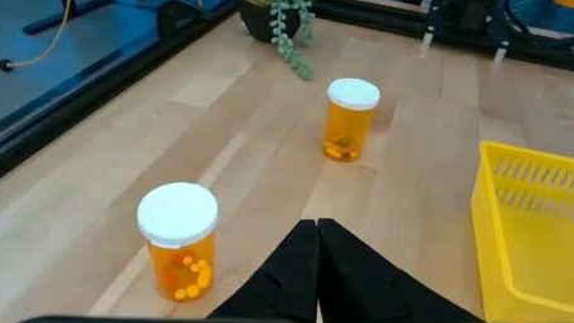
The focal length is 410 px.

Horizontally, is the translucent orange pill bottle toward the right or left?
left
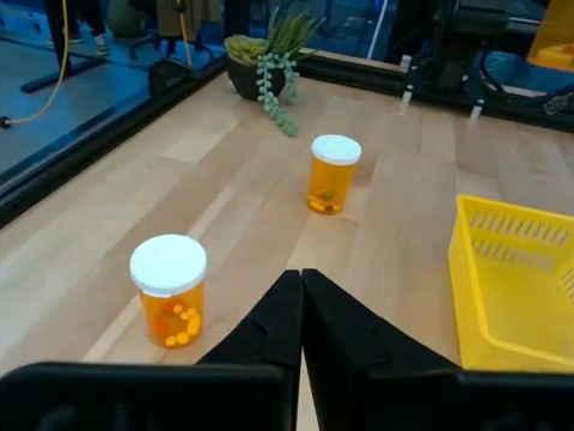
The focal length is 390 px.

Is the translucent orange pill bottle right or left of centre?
left
